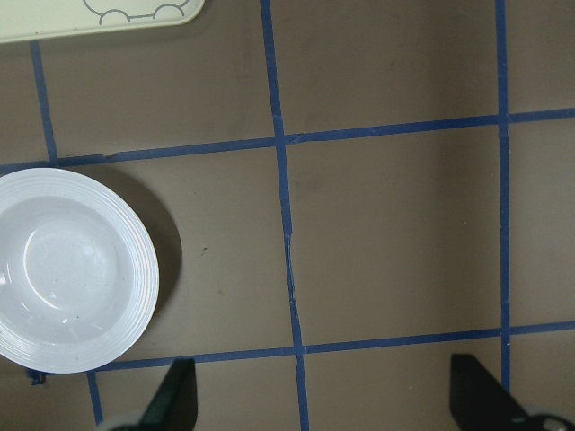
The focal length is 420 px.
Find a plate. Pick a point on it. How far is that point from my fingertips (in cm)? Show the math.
Where the fingertips would meet: pixel (320, 368), depth ≈ 16.0 cm
Plate: pixel (78, 262), depth ≈ 46.1 cm
Forward = object depth - fingertip depth = 46.1 - 16.0 = 30.1 cm
Right of the fingertips ≈ -24.9 cm
Down from the fingertips ≈ -0.4 cm
Straight-line distance = √(forward² + right² + down²) = √(30.1² + (-24.9)² + (-0.4)²) = 39.1 cm
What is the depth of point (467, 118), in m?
0.442
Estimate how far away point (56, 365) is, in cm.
45.5
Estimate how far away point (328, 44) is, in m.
0.430
